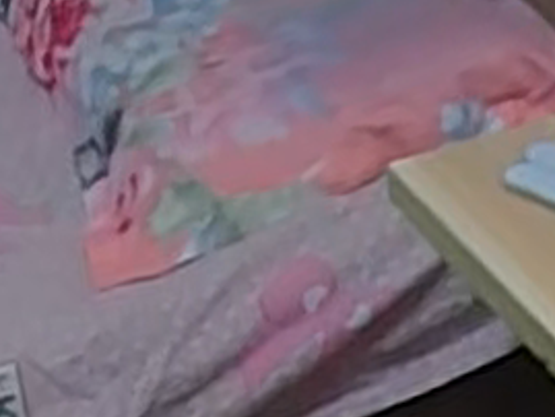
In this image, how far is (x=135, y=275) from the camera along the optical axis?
3.752 feet

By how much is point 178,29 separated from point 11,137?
193 mm

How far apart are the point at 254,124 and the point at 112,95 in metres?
0.184

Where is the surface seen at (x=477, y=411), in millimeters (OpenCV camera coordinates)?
(157, 159, 1220)

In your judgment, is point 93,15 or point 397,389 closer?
point 397,389

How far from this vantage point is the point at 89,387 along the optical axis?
3.573ft

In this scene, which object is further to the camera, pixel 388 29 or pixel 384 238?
pixel 388 29

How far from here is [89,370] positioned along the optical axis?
3.581ft

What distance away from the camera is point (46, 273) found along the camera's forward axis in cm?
116.7

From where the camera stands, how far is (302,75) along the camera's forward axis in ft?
4.012

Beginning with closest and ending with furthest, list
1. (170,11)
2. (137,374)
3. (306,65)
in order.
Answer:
(137,374), (306,65), (170,11)

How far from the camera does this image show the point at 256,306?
1.124 meters

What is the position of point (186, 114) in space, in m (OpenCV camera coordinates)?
(-0.071, -0.074, 1.213)

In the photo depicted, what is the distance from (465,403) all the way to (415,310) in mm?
109

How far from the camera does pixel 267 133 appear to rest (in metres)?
1.189

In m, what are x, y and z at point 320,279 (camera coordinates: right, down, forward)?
(0.031, 0.052, 1.128)

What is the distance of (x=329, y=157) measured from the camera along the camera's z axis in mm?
1157

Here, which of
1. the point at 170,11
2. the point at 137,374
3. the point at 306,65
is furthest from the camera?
the point at 170,11

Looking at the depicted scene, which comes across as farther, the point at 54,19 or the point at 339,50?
the point at 54,19

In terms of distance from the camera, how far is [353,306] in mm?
1130

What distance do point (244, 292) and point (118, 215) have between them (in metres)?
0.131

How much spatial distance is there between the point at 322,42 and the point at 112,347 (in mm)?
329

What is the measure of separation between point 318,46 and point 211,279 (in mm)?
239
